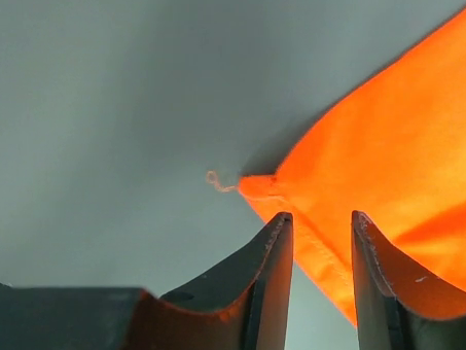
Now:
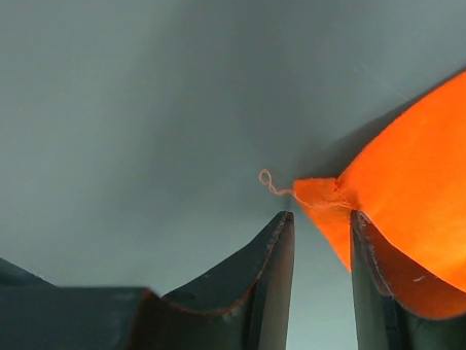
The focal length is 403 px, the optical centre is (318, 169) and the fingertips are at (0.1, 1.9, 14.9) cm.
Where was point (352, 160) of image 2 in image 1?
[284, 157]
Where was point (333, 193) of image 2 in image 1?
[271, 188]
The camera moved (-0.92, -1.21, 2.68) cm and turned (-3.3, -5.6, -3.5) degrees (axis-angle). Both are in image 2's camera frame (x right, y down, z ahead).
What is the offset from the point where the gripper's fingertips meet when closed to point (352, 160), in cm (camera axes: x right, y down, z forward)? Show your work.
In image 1: (284, 157)
Lens distortion: small
Without the rotation = (284, 157) rotated by (3.3, 5.6, 3.5) degrees = (325, 133)
Parallax in x = 325 − 352 = -27 px
Pixels from centre = 325 − 318 = 7 px
Depth = (focal length × move right − pixels from centre × move ahead) / parallax = (403 × (-0.92) − 7 × 2.68) / (-27) = (-370.76 − 18.76) / (-27) = -389.52 / (-27) = 14.4 cm
Right of the camera = (x − centre x) × depth / focal length = (352 − 318) × 14.4 / 403 = 1.2 cm
Down from the camera = (y − centre y) × depth / focal length = (160 − 169) × 14.4 / 403 = -0.3 cm
From the fingertips = (right, down, depth) − fingertips = (1.2, -0.3, 14.4) − (0.1, 1.9, 14.9) = (1.1, -2.2, -0.5) cm
Would closing now pinch that exact spot? no
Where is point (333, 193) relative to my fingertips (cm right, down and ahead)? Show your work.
In image 1: (271, 188)
Lens distortion: small
Without the rotation = (271, 188) rotated by (3.3, 5.6, 3.5) degrees = (310, 163)
Parallax in y = 163 − 193 = -30 px
Pixels from centre = 163 − 169 = -6 px
Depth = (focal length × move down − pixels from centre × move ahead) / parallax = (403 × (-1.21) − (-6) × 2.68) / (-30) = (-487.63 − (-16.08)) / (-30) = -471.55 / (-30) = 15.7 cm
Right of the camera = (x − centre x) × depth / focal length = (333 − 318) × 15.7 / 403 = 0.6 cm
Down from the camera = (y − centre y) × depth / focal length = (193 − 169) × 15.7 / 403 = 0.9 cm
From the fingertips = (right, down, depth) − fingertips = (0.6, 0.9, 15.7) − (0.1, 1.9, 14.9) = (0.5, -1.0, 0.8) cm
Would closing now pinch that exact spot? maybe
